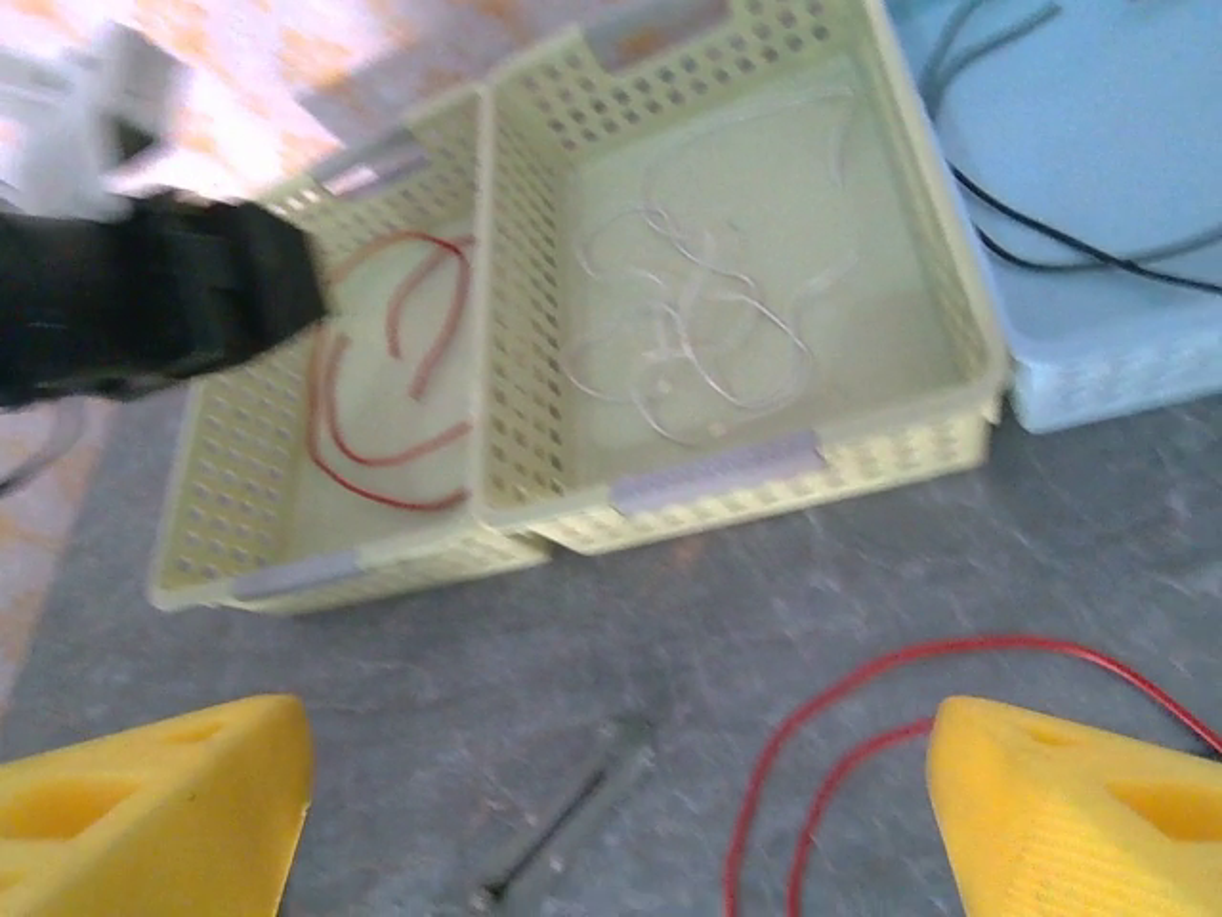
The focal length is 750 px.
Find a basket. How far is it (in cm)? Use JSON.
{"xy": [579, 109], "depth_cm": 45.4}
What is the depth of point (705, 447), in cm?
36.7
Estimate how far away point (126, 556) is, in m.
0.56
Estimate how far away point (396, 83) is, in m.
0.54
